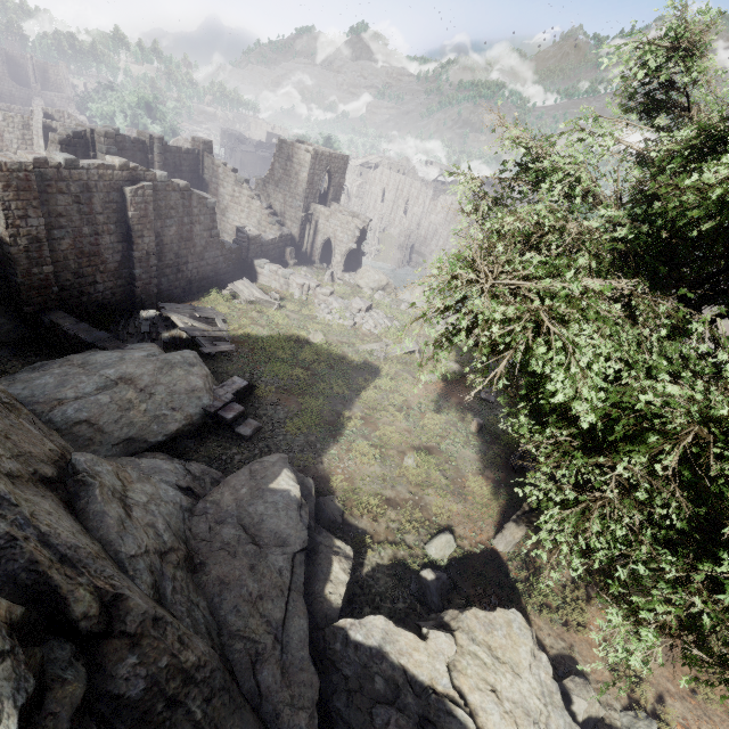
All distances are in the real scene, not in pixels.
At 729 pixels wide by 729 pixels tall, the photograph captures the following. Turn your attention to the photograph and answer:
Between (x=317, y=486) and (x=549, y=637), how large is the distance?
769 centimetres

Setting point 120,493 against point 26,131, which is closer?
point 120,493

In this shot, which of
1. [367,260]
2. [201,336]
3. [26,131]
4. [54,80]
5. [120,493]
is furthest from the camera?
[54,80]

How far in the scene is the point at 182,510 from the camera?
29.5 feet

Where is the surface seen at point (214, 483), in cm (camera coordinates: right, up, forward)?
(-446, -355, 1086)

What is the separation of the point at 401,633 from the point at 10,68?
362 feet

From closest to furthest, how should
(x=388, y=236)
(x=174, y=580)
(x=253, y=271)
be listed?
(x=174, y=580), (x=253, y=271), (x=388, y=236)

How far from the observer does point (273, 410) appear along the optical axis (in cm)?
1545

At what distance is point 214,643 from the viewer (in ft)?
21.1

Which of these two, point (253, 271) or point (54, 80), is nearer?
point (253, 271)

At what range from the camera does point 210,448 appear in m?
13.0

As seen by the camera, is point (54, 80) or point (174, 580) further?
point (54, 80)

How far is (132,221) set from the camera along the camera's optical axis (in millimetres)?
18000

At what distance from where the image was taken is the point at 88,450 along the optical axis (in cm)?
1116

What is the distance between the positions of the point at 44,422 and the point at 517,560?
15105mm

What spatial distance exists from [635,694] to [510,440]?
28.8 ft

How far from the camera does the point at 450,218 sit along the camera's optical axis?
55375mm

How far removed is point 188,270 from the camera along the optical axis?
23078 millimetres

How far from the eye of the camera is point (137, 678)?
4.61 metres

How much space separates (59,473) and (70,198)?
541 inches

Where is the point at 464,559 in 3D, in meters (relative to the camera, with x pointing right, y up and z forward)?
(3.00, -5.87, 10.96)

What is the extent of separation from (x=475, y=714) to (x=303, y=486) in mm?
6532

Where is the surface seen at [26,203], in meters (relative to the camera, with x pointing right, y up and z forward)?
(-12.94, 6.17, 13.96)
